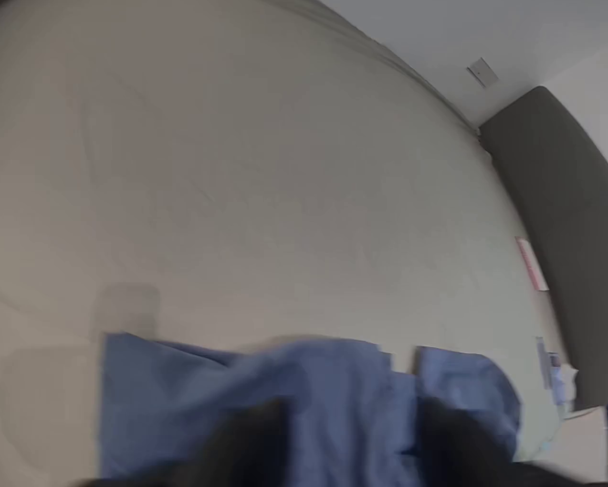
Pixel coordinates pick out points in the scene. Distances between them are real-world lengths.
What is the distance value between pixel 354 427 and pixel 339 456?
0.026 metres

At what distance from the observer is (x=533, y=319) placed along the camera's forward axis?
529mm

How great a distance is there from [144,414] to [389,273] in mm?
278

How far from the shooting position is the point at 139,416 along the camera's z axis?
121mm

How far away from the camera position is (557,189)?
2.571ft

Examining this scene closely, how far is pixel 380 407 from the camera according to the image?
18.7cm

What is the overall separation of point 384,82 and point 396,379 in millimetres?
766

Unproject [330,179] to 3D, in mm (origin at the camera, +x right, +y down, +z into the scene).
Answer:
(31, -81, 334)

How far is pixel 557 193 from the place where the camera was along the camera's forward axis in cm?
78.0

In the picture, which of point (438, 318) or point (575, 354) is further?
point (575, 354)

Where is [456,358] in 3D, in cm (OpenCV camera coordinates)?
(18.5, 14.0, 27.5)

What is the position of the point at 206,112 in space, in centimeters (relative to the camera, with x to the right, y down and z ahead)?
(-11.6, -15.1, 28.4)

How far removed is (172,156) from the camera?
23.8 centimetres

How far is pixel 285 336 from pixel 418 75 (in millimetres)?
1329

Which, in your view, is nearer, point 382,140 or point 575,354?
point 382,140

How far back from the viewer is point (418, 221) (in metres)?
0.399

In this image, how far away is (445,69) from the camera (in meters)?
1.039

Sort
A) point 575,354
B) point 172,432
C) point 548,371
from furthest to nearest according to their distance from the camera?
point 575,354
point 548,371
point 172,432

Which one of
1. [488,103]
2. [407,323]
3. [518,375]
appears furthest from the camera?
[488,103]

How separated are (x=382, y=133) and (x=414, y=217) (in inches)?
7.80

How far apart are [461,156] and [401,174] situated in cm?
48.8

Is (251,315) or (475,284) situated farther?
(475,284)

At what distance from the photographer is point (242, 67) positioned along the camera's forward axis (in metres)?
0.364
